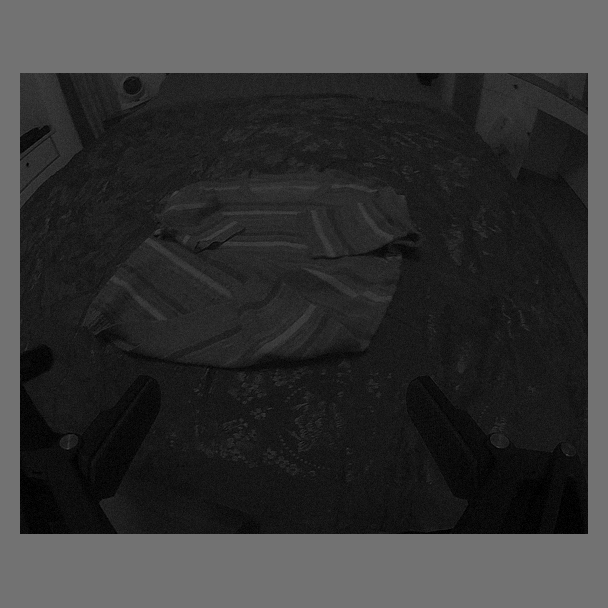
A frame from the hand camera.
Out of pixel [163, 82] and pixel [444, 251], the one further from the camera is pixel [163, 82].
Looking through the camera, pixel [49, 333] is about 32 cm away.
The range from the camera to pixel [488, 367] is 29 cm.
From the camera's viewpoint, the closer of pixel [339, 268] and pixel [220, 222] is pixel [339, 268].
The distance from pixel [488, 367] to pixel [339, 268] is 23 cm.
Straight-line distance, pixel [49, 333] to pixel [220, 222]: 34 cm.
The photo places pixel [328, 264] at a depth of 37 cm.
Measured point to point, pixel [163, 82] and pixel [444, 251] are 193 cm apart.
